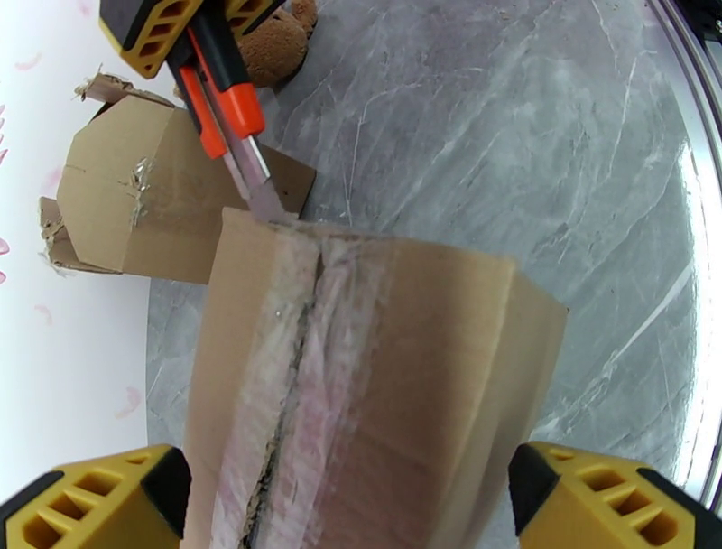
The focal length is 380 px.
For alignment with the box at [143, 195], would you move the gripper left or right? left
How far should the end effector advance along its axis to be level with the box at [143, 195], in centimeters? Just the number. 18.2
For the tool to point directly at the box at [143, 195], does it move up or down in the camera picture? up
